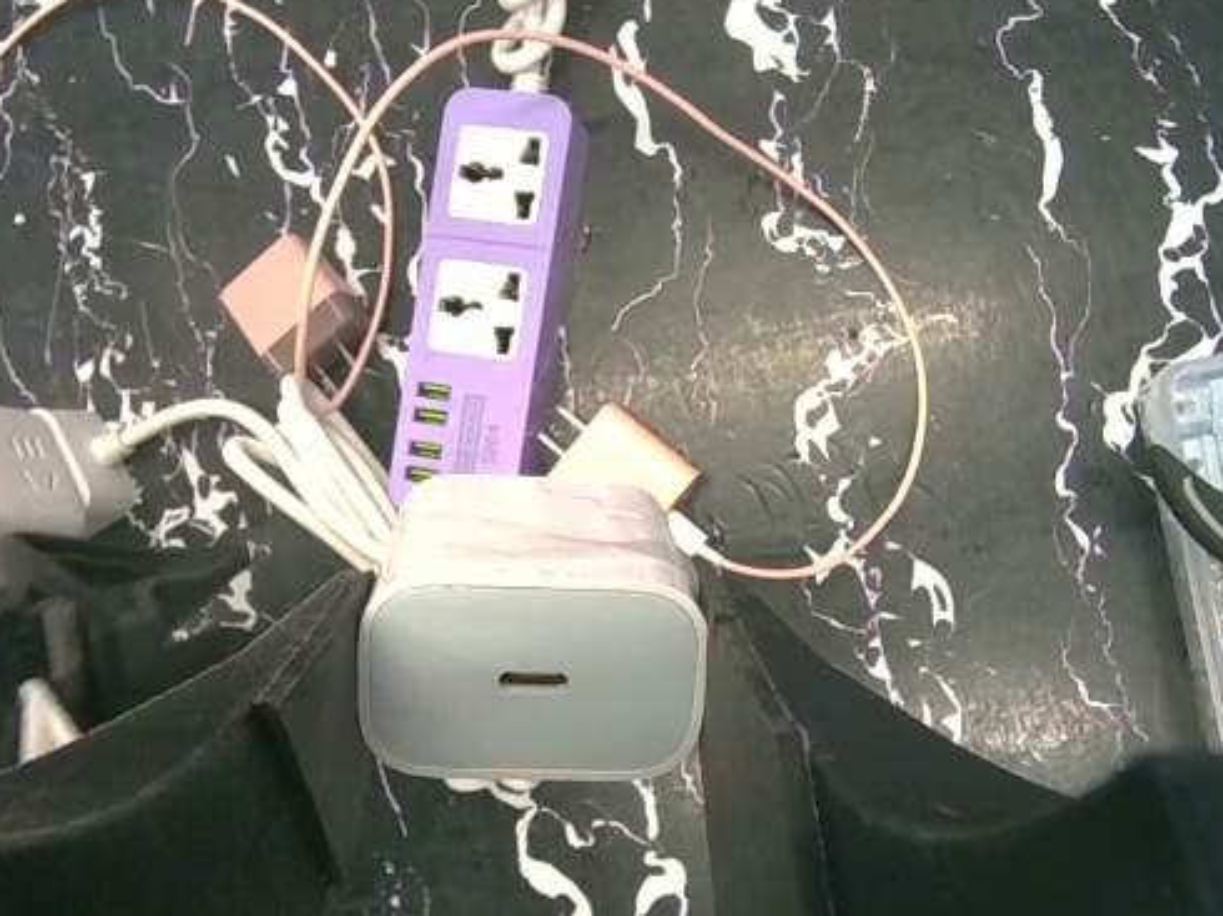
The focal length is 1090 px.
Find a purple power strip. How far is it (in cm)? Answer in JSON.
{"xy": [507, 193], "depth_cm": 39.3}
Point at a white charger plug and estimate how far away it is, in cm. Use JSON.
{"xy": [535, 630], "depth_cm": 12.9}
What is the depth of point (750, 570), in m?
0.407
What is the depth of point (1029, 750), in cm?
39.0
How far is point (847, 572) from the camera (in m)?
0.401
